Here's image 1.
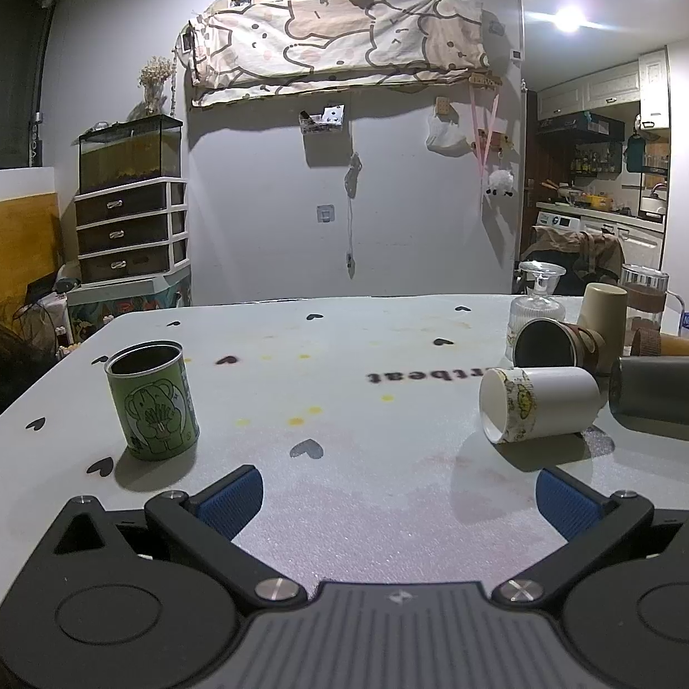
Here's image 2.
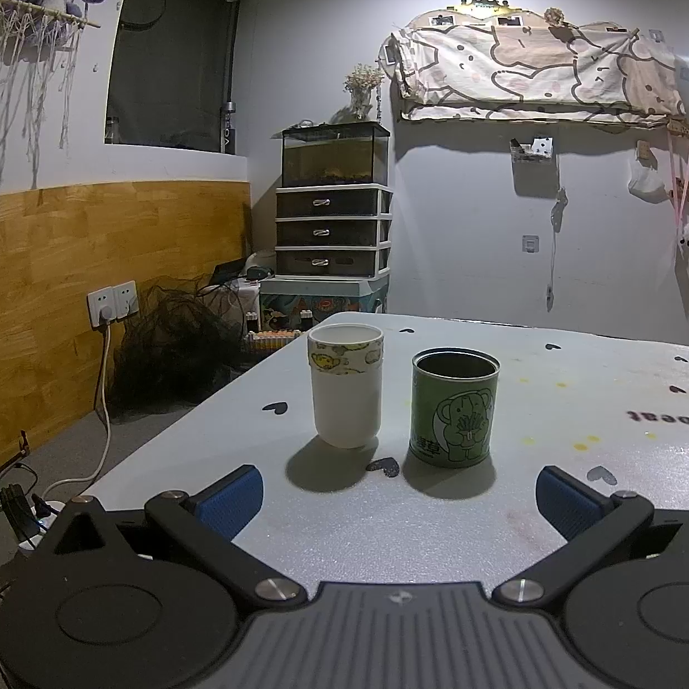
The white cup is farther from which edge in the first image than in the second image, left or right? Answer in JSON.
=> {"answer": "left"}
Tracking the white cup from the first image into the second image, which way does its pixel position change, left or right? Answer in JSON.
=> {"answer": "left"}
